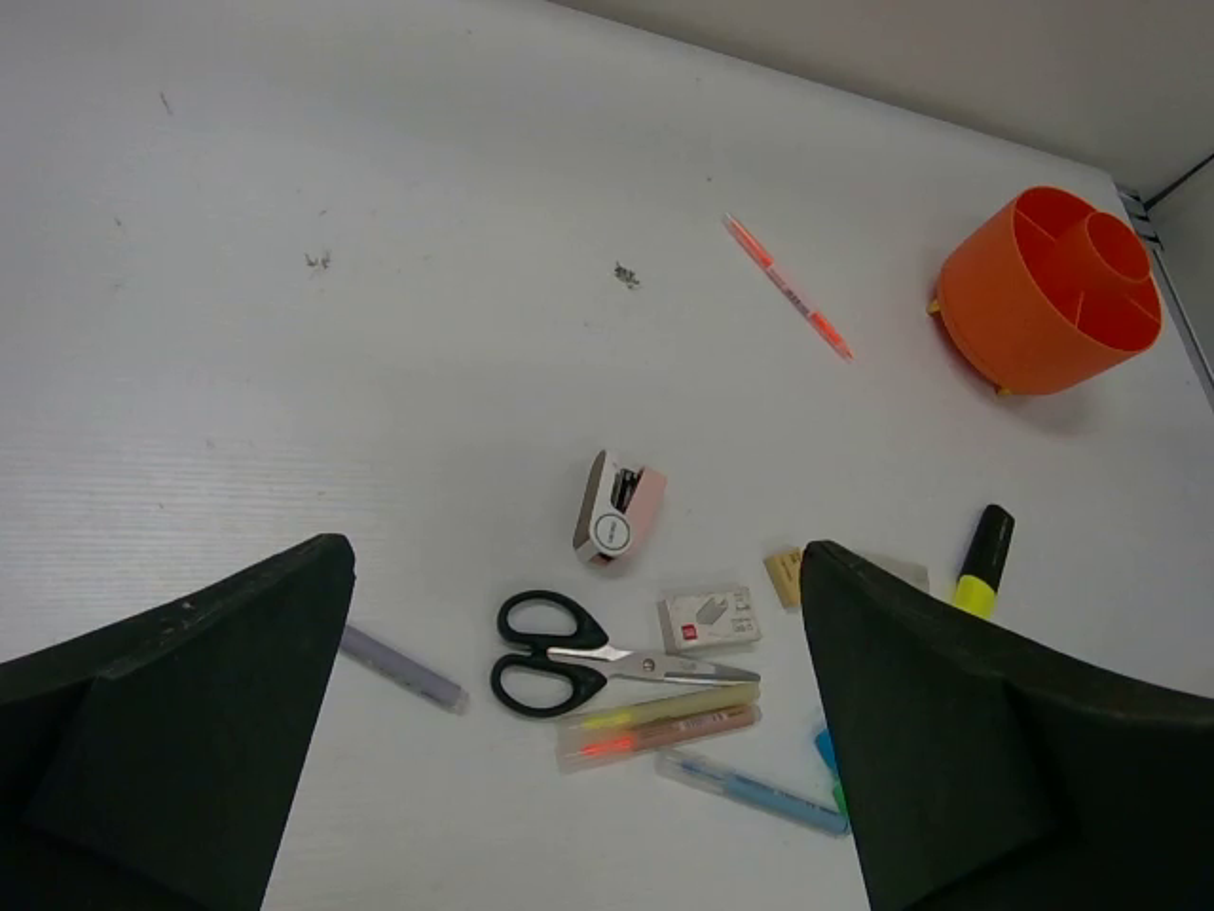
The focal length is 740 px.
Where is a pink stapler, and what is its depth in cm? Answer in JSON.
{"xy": [621, 501], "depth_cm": 42.0}
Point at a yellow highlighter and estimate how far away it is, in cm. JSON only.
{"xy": [993, 539], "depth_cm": 51.7}
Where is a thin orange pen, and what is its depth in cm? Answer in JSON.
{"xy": [735, 228], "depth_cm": 56.3}
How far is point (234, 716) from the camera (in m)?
0.10
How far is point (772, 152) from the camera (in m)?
0.61
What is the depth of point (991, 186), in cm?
71.5
